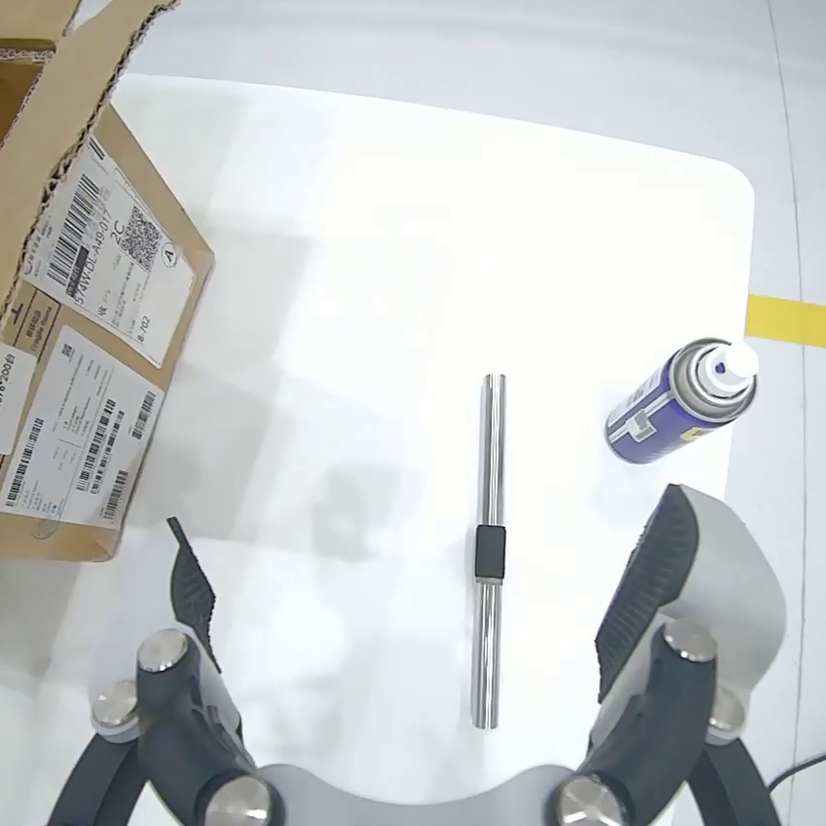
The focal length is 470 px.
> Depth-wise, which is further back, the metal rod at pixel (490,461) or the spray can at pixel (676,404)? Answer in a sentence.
Between the spray can at pixel (676,404) and the metal rod at pixel (490,461), the one that lies farther from the camera is the metal rod.
